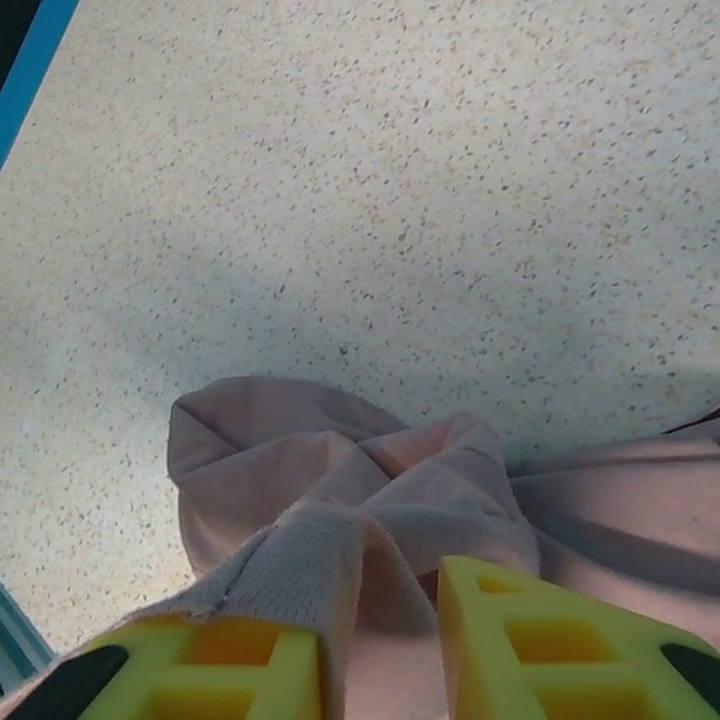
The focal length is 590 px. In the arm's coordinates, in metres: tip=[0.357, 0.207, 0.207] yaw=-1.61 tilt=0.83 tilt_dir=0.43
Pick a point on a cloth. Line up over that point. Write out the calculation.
Cloth: pixel (303, 476)
Going straight down, the gripper lands at: (405, 580)
Offset right in the picture ≈ -0.127 m
Offset up in the picture ≈ 0.032 m
Picture right, in the arm's axes = (cos(yaw), sin(yaw)) = (cos(-1.61), sin(-1.61)) = (-0.039, -0.999)
Picture up, in the arm's axes = (-sin(yaw), cos(yaw)) = (0.999, -0.039)
Move = offset right × picture right + offset up × picture up = -0.127 × (-0.039, -0.999) + 0.032 × (0.999, -0.039) = (0.037, 0.126) m
Target = tip + move = (0.357, 0.207) + (0.037, 0.126) = (0.394, 0.333) m
Length of the move = √(0.037² + 0.126²) = 0.131 m
Lined up already (within 0.02 m)? 0.131 ≥ 0.02, so no
